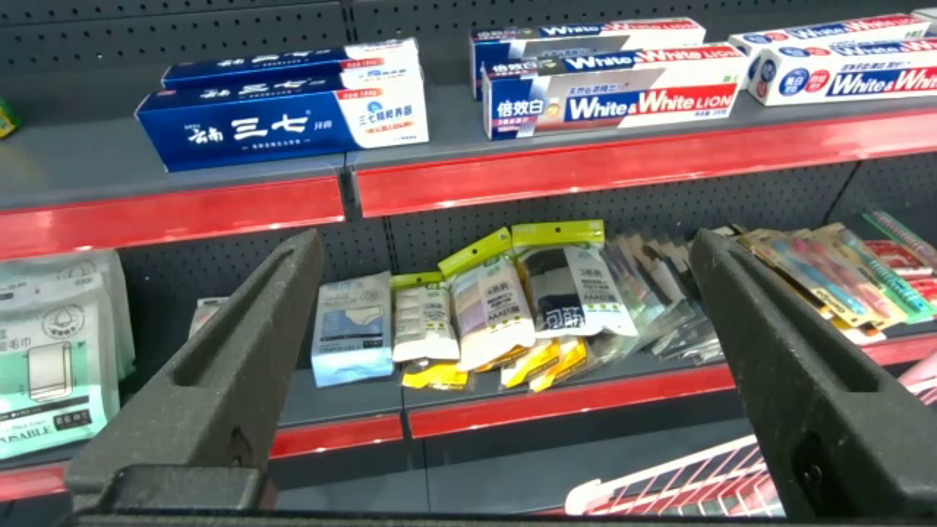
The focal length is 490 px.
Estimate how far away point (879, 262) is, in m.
0.85
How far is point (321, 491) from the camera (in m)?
1.03
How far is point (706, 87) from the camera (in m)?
0.42
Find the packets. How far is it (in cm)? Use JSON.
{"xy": [483, 306], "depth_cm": 77.4}
